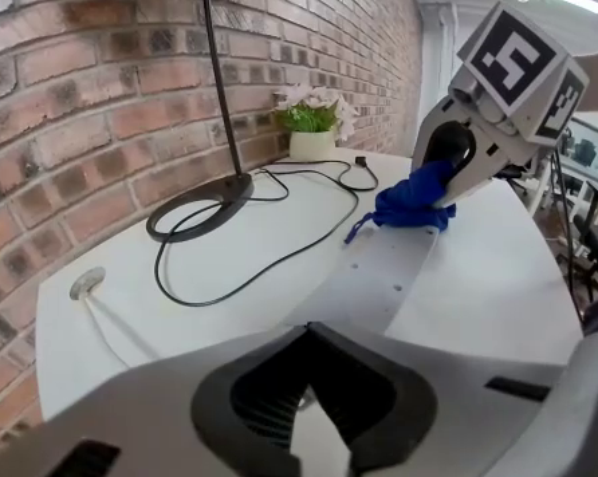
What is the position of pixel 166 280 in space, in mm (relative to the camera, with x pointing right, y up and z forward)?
(-142, -47, 195)

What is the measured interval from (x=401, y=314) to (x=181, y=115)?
1.421 feet

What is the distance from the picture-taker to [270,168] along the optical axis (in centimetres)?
48.3

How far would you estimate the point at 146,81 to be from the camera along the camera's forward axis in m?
0.224

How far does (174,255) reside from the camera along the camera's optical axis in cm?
22.9

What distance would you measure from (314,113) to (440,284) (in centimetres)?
45.3

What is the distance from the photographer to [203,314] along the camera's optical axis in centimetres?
16.3

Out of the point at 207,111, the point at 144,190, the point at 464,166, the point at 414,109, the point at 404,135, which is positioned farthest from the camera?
the point at 414,109

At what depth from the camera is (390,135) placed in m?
1.456

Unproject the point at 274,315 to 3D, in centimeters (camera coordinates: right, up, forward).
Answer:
(-2.0, -6.4, 16.1)

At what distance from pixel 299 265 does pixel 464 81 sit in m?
0.224

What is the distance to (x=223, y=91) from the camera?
0.272 metres

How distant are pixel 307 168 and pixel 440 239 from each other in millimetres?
333

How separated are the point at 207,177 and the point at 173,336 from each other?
13.09 inches

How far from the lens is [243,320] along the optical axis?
0.158m

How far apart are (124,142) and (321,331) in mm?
374

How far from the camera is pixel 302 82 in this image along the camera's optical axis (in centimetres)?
49.9

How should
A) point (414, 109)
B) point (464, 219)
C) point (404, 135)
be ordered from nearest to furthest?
point (464, 219) → point (404, 135) → point (414, 109)

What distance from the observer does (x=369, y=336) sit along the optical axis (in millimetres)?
89

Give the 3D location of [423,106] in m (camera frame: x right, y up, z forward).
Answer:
(1.825, 1.929, 2.323)

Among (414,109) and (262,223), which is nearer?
(262,223)

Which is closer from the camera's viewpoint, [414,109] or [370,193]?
[370,193]

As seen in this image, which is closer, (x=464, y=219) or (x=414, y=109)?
(x=464, y=219)
